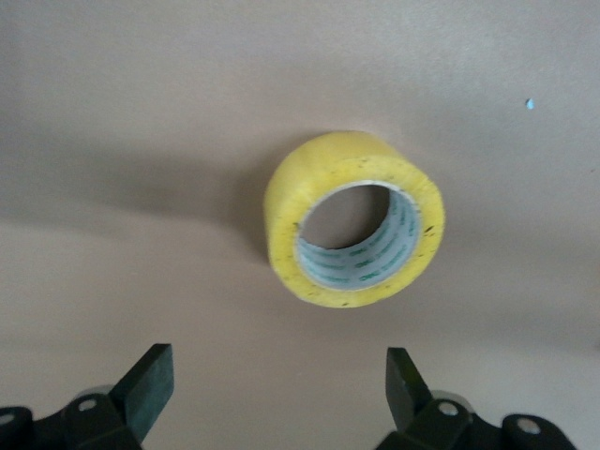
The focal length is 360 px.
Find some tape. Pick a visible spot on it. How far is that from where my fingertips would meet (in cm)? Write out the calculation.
Where the fingertips would meet: pixel (280, 366), depth ≈ 16.4 cm
Tape: pixel (361, 274), depth ≈ 25.9 cm
Ahead = object depth - fingertip depth = 25.9 - 16.4 = 9.5 cm
Right of the fingertips ≈ 5.2 cm
Down from the fingertips ≈ -3.0 cm
Total distance = √(ahead² + right² + down²) = √(9.5² + 5.2² + (-3.0)²) = 11.2 cm
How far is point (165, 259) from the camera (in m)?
0.261
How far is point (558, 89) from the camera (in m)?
0.240
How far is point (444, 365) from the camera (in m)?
0.375
